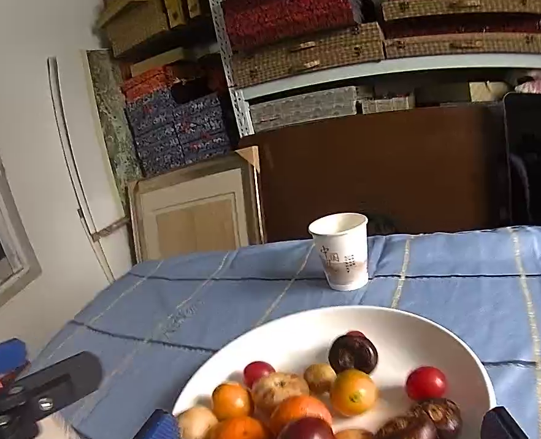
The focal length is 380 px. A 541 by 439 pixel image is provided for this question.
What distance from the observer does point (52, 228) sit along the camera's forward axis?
136.0 centimetres

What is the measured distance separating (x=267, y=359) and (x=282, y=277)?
0.205 m

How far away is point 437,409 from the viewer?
0.218m

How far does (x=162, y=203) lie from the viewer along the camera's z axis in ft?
5.139

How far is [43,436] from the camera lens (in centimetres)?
26.3

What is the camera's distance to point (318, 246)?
1.520 feet

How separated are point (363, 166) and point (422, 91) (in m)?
0.359

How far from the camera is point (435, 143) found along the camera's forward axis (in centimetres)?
111.4

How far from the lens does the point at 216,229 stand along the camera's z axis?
4.791ft

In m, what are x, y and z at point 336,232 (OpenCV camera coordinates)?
(0.085, 0.016, 0.483)

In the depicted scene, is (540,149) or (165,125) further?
(165,125)

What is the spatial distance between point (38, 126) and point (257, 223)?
1008 millimetres

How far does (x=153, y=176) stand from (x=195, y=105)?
35.0 cm

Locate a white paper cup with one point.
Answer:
(340, 251)

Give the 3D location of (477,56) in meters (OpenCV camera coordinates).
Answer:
(0.613, -0.559, 0.997)

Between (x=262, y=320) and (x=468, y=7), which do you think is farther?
(x=468, y=7)

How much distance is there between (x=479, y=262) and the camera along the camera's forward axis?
0.440 meters

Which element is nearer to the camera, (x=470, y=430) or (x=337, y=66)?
(x=470, y=430)
